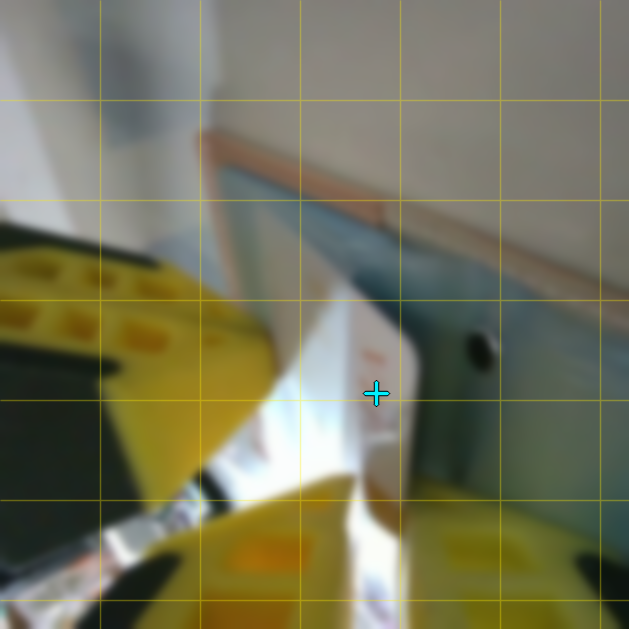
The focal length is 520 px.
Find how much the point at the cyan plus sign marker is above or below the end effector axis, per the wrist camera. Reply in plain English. Just 0.022 m up.
